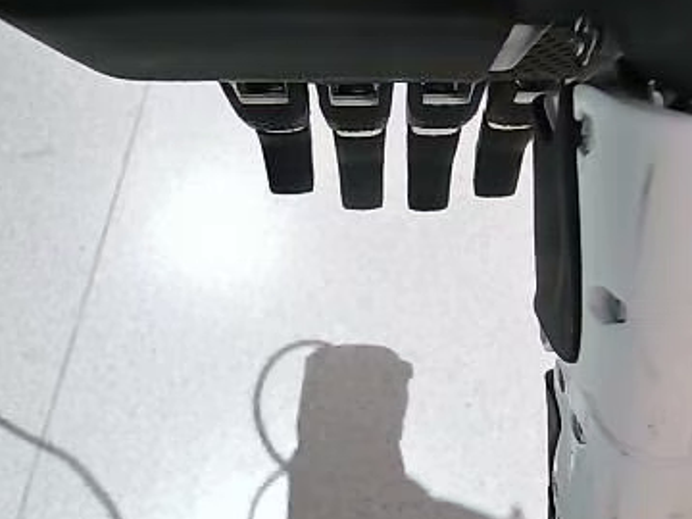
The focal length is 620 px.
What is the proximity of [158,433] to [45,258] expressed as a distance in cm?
20.4

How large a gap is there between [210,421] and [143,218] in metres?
0.215

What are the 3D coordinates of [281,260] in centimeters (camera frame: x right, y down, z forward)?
(-6.2, 0.1, 62.3)

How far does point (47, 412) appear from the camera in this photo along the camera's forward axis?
0.555 metres

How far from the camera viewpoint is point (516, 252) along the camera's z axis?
633 millimetres

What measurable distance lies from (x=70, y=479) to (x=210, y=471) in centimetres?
11.0

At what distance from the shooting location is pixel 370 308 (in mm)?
603

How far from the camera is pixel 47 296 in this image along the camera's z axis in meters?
0.599

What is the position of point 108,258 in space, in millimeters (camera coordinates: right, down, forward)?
(-223, -1, 617)

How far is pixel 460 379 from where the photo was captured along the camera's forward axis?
57.6 cm

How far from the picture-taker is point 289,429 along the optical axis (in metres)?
0.553

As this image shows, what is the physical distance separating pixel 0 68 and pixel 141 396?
408mm

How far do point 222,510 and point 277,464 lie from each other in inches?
2.17

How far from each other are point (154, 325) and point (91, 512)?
0.158m

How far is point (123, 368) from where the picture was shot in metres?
0.572

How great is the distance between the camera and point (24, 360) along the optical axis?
574 millimetres

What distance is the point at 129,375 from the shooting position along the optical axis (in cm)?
56.9

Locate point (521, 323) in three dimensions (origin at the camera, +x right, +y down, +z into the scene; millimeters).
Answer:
(173, 63, 601)
